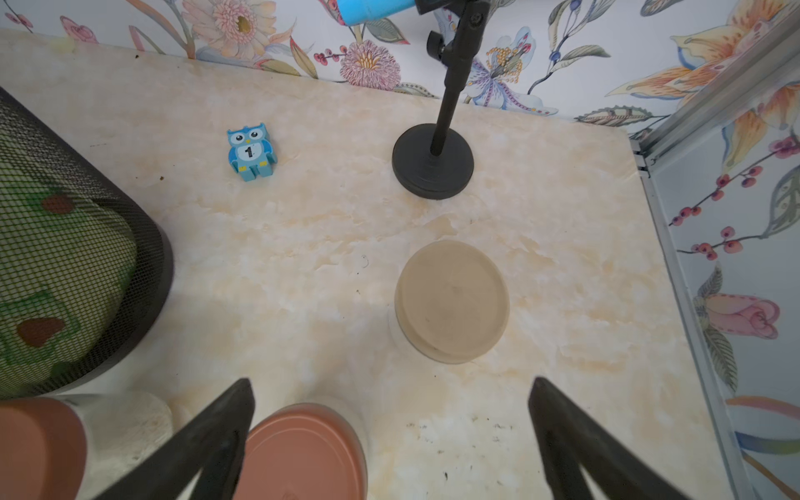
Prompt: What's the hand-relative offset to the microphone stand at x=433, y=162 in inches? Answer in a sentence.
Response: The three-part move needed to put the fingertips on the microphone stand at x=433, y=162 is 2 in to the right, 0 in up and 12 in forward.

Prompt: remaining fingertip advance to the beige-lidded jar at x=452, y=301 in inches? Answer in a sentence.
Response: Along the tool axis, the beige-lidded jar at x=452, y=301 sits beyond the tool tip by 4 in.

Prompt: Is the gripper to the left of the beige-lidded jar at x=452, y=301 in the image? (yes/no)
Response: yes

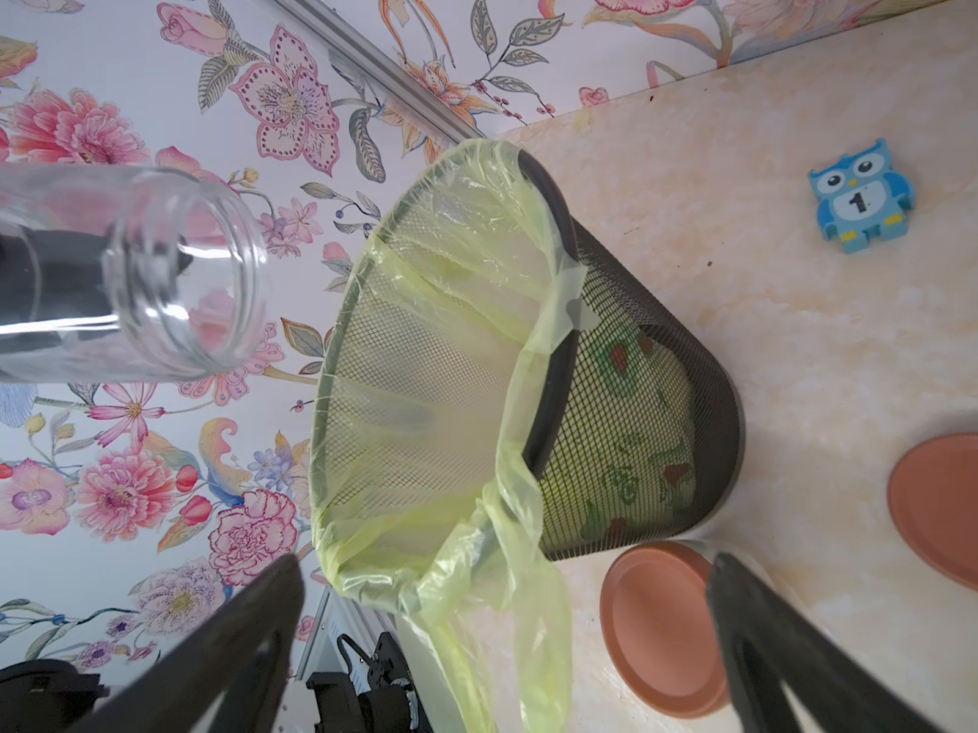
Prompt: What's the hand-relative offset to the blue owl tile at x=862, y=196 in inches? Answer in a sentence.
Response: The three-part move needed to put the fingertips on the blue owl tile at x=862, y=196 is 10 in to the right, 2 in up and 10 in forward.

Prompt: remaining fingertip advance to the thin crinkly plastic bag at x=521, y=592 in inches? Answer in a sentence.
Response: Along the tool axis, the thin crinkly plastic bag at x=521, y=592 sits beyond the tool tip by 1 in.

